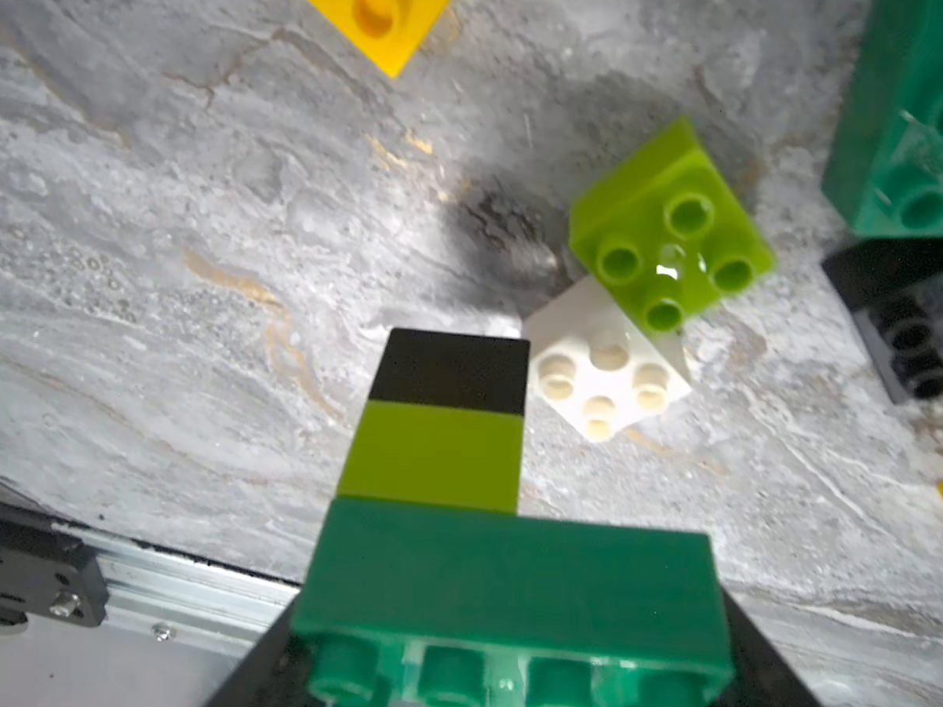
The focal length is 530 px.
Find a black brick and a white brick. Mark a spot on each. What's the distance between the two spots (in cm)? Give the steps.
Black brick: at (942, 317), depth ≈ 11.3 cm
White brick: at (606, 373), depth ≈ 12.8 cm
Offset in the image plane ≈ 7.1 cm
Depth offset = 12.8 - 11.3 = 1.5 cm
Distance = √(offset in the image plane² + depth offset²) = √(7.1² + 1.5²) = 7.3 cm
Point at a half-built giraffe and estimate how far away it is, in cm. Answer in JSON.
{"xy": [453, 456], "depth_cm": 9.2}
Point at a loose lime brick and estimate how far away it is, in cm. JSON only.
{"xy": [673, 235], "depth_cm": 10.7}
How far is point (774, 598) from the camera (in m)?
0.216
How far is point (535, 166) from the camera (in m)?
0.123
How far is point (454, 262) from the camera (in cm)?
14.0
